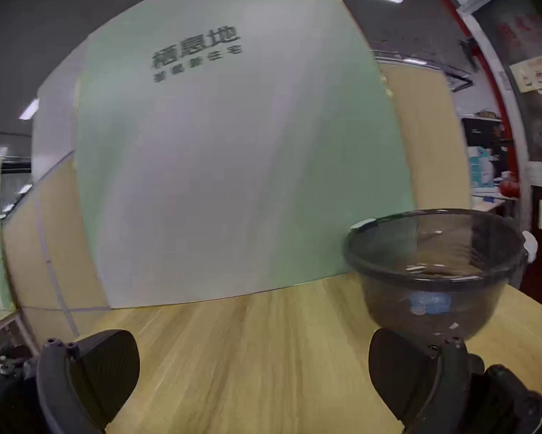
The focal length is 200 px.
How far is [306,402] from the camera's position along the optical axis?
19.7cm

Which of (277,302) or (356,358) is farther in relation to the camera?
(277,302)

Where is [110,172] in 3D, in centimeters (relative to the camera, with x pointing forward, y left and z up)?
(53.6, 52.9, 16.0)

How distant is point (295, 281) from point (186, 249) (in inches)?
12.97

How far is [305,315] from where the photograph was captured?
1.359 ft

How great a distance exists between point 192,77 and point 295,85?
1.036 feet

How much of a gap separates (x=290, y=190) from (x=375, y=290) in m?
0.336

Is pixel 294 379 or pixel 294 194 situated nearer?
pixel 294 379

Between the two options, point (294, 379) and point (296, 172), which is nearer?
point (294, 379)

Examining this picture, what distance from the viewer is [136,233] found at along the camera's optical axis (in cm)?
55.3

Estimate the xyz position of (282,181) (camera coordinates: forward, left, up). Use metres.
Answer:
(0.540, -0.030, 0.093)

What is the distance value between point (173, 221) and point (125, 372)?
548 mm

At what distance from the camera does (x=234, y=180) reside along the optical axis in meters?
0.540

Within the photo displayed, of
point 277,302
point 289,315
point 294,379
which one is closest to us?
point 294,379

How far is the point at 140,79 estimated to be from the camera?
51.0 cm

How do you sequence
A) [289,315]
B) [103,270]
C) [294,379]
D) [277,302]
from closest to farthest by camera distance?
[294,379], [289,315], [277,302], [103,270]

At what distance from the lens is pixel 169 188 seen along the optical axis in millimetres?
542

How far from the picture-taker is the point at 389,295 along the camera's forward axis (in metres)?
0.254

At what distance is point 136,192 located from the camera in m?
0.543

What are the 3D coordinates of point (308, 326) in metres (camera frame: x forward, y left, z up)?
(0.372, -0.080, -0.219)

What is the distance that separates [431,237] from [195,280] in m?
0.667

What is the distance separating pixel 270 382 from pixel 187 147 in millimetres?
589

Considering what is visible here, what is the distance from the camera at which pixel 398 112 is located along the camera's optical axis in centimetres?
52.2
